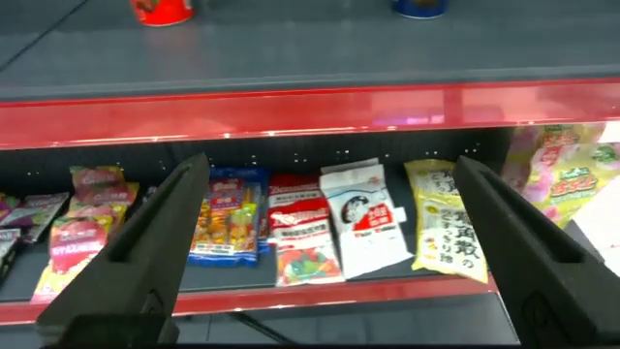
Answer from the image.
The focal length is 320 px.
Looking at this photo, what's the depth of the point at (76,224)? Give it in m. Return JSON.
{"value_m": 0.627}
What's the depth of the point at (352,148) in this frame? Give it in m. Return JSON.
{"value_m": 0.738}
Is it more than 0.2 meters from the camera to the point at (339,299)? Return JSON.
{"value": true}
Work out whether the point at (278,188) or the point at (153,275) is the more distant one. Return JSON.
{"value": "point at (278,188)"}
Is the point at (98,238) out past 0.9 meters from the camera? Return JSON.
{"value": false}
